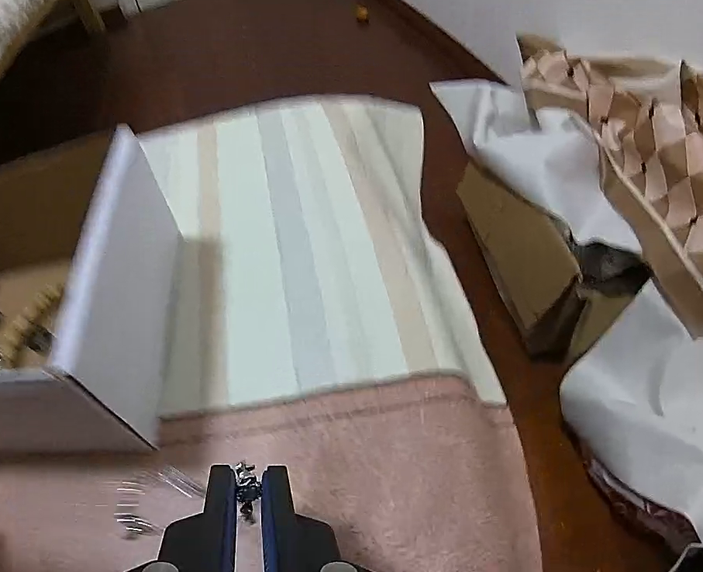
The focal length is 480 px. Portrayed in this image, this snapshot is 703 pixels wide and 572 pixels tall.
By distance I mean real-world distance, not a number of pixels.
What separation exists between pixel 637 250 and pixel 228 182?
49.0 cm

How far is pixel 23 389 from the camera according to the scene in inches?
4.59

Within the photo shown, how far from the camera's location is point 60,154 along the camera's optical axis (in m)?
0.18

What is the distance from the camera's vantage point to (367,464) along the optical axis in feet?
0.54

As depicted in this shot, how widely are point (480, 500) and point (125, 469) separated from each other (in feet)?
0.45

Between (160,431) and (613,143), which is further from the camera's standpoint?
(613,143)

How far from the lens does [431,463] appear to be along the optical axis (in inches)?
6.50

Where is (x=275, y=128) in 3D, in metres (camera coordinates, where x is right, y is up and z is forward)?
(-0.045, 0.102, 0.294)

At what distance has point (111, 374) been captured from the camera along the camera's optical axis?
0.463 ft

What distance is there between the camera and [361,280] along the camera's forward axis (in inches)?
8.50

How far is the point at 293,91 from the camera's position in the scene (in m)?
1.16

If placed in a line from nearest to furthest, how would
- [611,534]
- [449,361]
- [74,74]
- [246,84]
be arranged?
[449,361] → [611,534] → [246,84] → [74,74]

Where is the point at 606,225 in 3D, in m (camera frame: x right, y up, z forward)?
(0.336, 0.088, 0.558)

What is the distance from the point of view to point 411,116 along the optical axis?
1.161 ft

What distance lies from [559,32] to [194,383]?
2.937 ft

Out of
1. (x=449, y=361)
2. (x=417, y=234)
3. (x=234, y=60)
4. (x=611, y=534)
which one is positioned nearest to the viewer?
(x=449, y=361)

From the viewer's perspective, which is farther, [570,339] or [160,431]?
[570,339]

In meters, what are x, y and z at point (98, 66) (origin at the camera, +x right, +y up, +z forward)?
(-0.859, 0.843, 1.436)

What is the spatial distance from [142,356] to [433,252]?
170 millimetres

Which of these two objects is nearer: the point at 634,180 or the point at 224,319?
the point at 224,319

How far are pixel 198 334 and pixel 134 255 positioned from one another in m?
0.05

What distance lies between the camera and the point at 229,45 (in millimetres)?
1382

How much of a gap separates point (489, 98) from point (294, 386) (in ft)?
2.19
